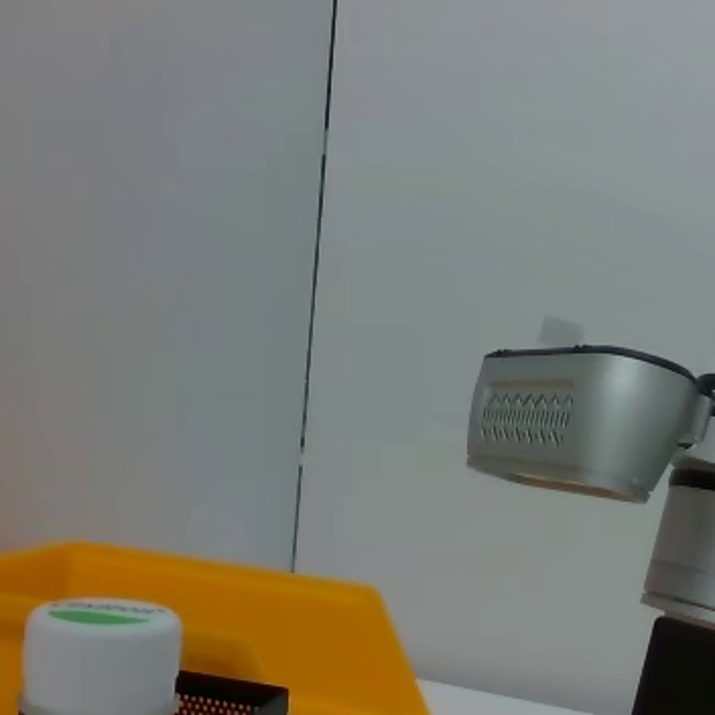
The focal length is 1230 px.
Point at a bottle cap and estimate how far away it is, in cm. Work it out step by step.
Location: (102, 659)
Edge pixels: (26, 652), (179, 665)
Size in the image = sqrt((179 - 26)^2 + (665 - 652)^2) = 154 px
Actual size: about 3.0 cm
Depth = focal length * actual size / size in the image = 1230 * 3.0 / 154 = 24.0 cm
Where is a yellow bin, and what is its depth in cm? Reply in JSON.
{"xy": [305, 634], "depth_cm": 61.5}
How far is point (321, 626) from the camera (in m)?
0.612
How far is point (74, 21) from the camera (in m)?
0.681
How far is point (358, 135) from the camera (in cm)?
94.9
